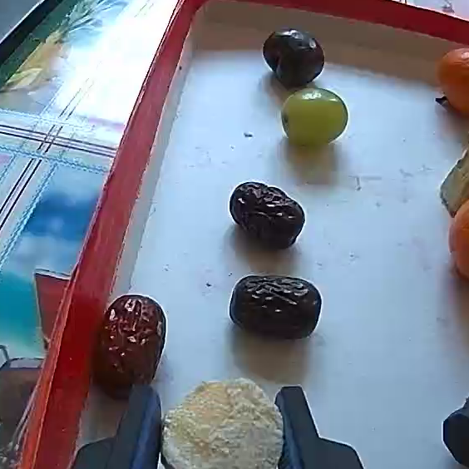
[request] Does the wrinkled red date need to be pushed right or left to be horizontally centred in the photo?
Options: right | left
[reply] right
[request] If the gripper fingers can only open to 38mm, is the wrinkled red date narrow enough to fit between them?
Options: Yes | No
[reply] Yes
